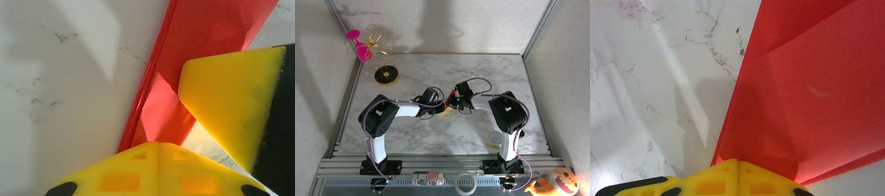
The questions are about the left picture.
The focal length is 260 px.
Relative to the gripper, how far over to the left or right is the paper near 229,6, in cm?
Right by 2.9 centimeters.
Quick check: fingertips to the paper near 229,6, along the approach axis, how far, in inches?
Approximately 1.7 inches.
